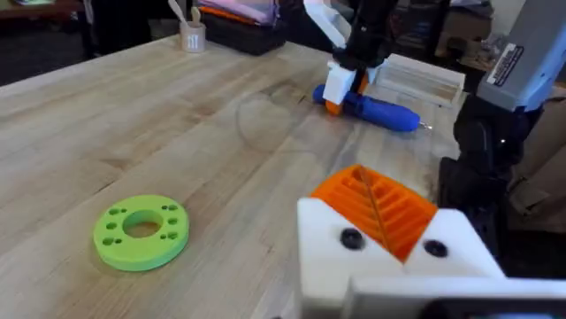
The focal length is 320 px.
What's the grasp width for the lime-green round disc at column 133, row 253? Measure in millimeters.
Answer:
85 millimeters
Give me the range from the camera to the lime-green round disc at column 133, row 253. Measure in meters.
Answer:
0.290 meters
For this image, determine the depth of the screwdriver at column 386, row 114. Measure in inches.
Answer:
22.7 inches
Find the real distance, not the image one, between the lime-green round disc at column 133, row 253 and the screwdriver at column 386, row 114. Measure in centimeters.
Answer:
46.3 centimeters
